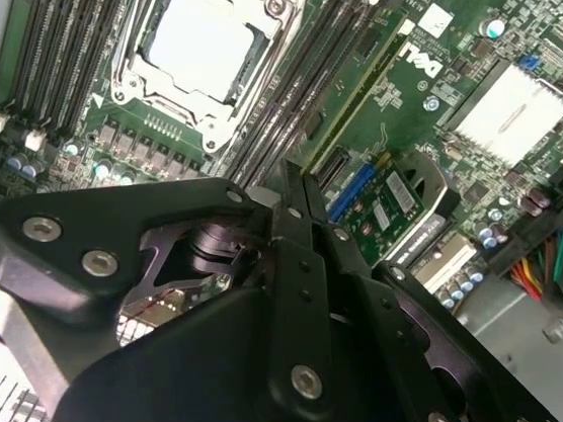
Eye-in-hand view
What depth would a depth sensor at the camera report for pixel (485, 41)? 20.3 centimeters from the camera.
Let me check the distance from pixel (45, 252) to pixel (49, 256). It's about 0.1 centimeters.
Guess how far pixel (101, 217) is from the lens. I'd estimate 8.2 centimeters.
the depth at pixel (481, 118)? The camera is 21.3 centimeters from pixel (481, 118).
